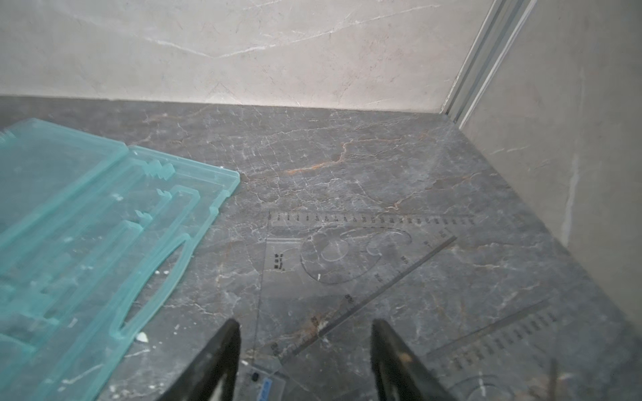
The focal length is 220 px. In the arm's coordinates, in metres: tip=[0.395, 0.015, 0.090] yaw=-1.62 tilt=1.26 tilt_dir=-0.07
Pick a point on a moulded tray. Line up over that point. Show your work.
Moulded tray: pixel (123, 205)
Where the gripper would land: (302, 371)
Gap right in the image ≈ -0.185 m
Gap up in the image ≈ 0.125 m
Image right, in the arm's axes = (cos(yaw), sin(yaw)) = (cos(-1.62), sin(-1.62)) = (-0.049, -0.999)
Image up, in the arm's axes = (-sin(yaw), cos(yaw)) = (0.999, -0.049)
Move = gap right · image right + gap up · image up = -0.185 · (-0.049, -0.999) + 0.125 · (0.999, -0.049) = (0.134, 0.179) m
Goal = tip + move = (0.395, 0.015) + (0.134, 0.179) = (0.529, 0.194) m
Distance to move = √(0.134² + 0.179²) = 0.224 m
Lined up before moving (within 0.02 m)? 0.224 ≥ 0.02, so no
